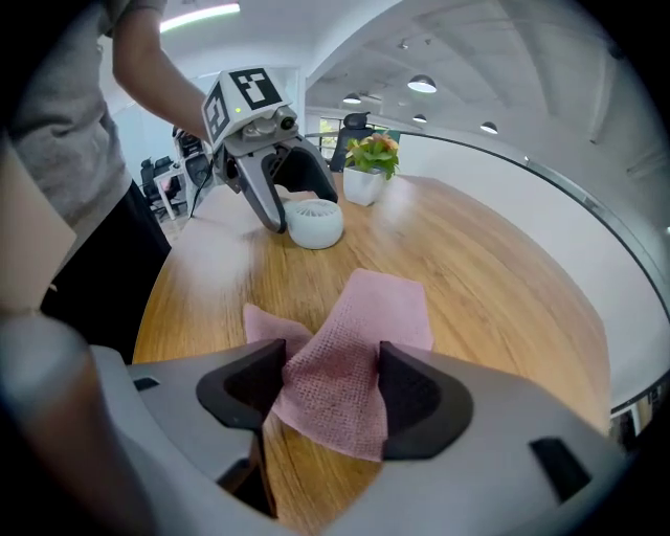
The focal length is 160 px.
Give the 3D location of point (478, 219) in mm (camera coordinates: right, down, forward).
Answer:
(424, -135, 363)

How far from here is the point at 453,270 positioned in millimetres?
191

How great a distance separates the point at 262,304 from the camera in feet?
0.456

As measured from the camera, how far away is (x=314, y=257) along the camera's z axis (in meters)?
0.190

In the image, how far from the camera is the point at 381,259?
0.196 meters

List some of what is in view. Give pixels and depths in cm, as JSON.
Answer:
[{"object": "pink waffle cloth", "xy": [382, 305], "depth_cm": 12.2}]

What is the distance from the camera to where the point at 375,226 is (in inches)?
10.04

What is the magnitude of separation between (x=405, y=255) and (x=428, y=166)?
877mm

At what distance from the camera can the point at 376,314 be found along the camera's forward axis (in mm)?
116

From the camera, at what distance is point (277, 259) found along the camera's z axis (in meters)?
0.184

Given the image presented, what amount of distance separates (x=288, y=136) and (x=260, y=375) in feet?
0.788

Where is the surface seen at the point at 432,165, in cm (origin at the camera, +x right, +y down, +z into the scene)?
(53.9, -54.9, 71.1)

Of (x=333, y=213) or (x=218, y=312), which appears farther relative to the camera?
(x=333, y=213)

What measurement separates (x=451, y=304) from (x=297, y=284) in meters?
0.170

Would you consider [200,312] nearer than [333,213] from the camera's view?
Yes

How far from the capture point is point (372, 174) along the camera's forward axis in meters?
0.259

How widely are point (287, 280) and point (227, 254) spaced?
98 millimetres

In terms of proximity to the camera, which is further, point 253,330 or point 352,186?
point 352,186
